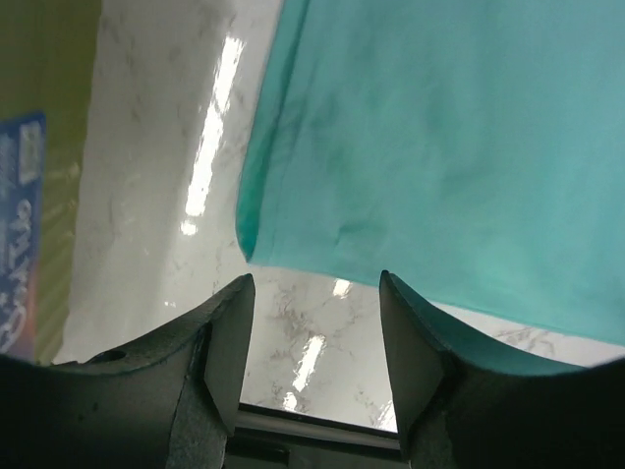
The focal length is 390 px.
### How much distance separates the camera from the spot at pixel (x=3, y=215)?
Around 116 millimeters.

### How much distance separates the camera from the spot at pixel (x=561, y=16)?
Around 177 millimeters.

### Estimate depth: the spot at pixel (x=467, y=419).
Around 62 millimeters.

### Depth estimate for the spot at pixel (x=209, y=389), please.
Around 91 millimeters.

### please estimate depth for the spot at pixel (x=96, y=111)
Around 185 millimeters.

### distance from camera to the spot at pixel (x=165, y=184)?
Around 202 millimeters.

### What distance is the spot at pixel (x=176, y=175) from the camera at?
Around 200 millimeters.

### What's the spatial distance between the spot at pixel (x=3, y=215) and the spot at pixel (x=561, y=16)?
Around 239 millimeters.

